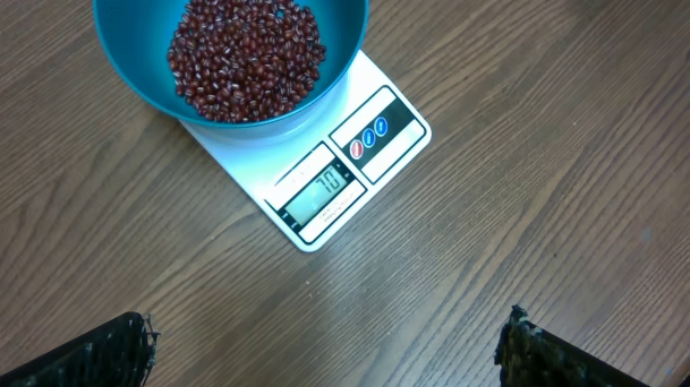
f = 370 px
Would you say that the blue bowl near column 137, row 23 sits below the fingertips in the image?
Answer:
No.
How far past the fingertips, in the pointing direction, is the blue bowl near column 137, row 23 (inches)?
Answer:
8.2 inches or so.
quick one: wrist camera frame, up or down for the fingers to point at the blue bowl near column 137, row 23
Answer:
Looks like up.
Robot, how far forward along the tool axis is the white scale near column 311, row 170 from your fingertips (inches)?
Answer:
8.2 inches forward.
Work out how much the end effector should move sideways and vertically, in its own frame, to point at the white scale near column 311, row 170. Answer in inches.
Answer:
You'd move 0.6 inches left and 1.3 inches down.
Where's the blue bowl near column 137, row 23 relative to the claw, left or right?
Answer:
Should be left.
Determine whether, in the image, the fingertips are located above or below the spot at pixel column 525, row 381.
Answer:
The fingertips appear above the spot at pixel column 525, row 381 in the image.
